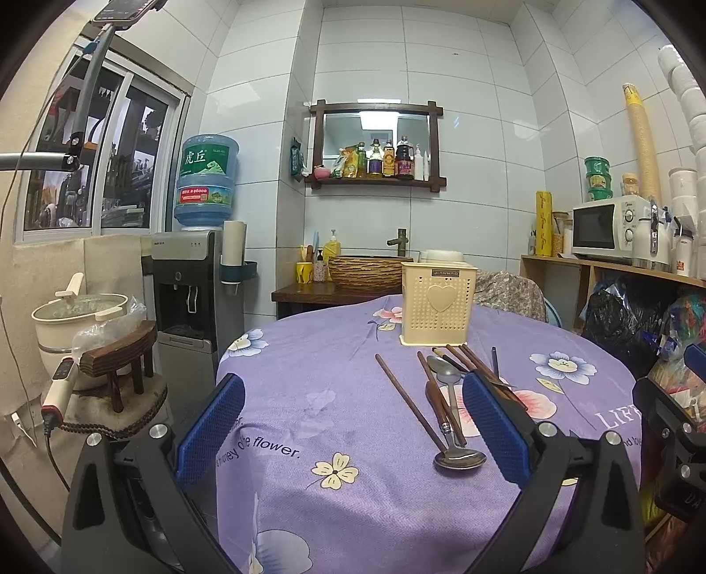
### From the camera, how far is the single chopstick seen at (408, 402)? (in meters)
Estimated at 0.308 m.

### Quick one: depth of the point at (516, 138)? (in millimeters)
About 1249 mm from the camera.

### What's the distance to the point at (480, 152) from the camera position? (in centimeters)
Somewhere near 130.4 cm.

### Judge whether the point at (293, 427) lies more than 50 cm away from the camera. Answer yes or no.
no

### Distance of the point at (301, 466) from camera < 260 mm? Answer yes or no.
yes

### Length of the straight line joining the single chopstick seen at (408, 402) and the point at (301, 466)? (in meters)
About 0.158 m.

